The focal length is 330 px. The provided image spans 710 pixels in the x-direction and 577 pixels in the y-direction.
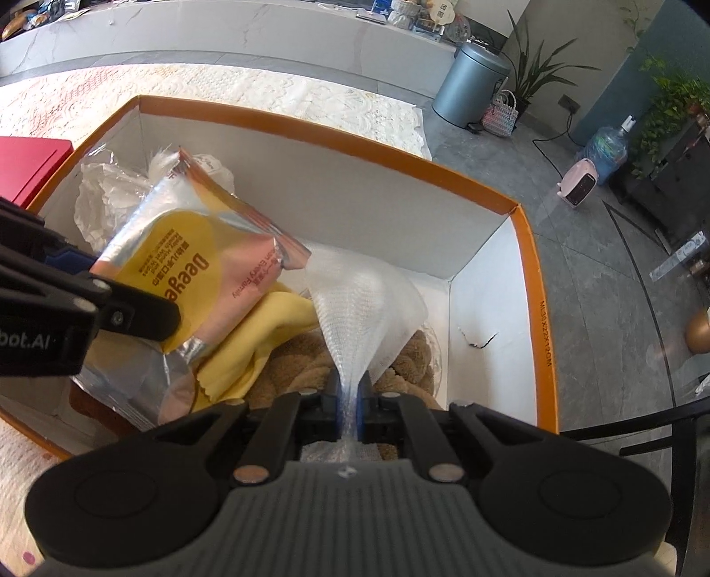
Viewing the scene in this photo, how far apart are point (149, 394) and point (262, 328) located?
2.61 inches

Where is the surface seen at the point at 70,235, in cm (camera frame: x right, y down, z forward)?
(-18.1, -4.1, 15.4)

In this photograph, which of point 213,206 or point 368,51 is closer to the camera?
point 213,206

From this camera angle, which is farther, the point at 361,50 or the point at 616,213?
the point at 616,213

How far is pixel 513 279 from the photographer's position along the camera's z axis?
0.20 meters

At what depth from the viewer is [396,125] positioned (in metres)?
0.44

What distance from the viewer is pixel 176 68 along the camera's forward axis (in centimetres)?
39.2

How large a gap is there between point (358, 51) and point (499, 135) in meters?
0.84

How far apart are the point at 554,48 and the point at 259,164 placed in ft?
6.70

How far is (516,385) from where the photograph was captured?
171 mm

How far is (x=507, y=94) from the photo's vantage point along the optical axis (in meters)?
1.33

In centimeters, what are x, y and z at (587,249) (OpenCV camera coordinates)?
(108.0, -22.8, 123.8)

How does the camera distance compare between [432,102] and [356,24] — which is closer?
[356,24]

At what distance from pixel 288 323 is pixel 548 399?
0.14 metres

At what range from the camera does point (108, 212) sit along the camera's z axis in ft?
0.47

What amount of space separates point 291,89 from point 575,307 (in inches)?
44.60

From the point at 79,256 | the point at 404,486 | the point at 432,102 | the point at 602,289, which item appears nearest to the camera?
the point at 404,486

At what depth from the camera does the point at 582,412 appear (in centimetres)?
80.8

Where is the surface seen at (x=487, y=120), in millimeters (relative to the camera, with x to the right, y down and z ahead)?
(681, -902, 1404)

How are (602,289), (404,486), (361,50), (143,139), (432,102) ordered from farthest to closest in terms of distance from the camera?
(432,102) → (361,50) → (602,289) → (143,139) → (404,486)

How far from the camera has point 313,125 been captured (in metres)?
0.19

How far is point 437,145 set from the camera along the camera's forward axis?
4.098 feet

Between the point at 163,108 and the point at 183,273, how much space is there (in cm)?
13.6
